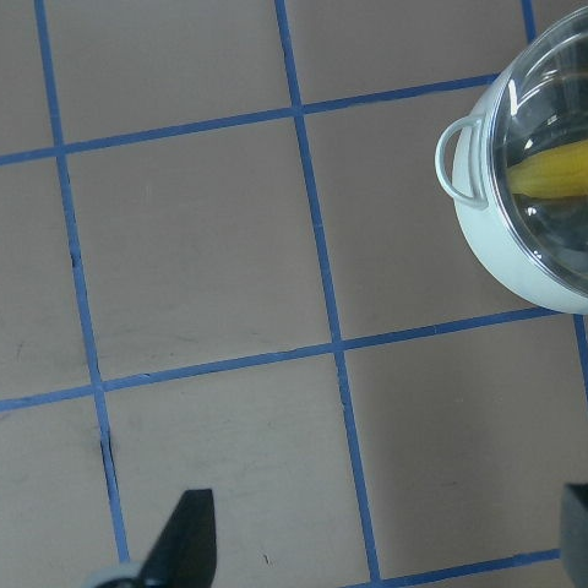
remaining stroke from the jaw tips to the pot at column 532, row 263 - 28.0 cm
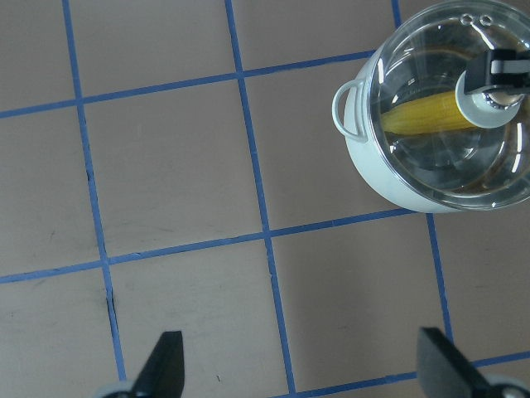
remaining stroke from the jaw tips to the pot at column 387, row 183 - 31.6 cm
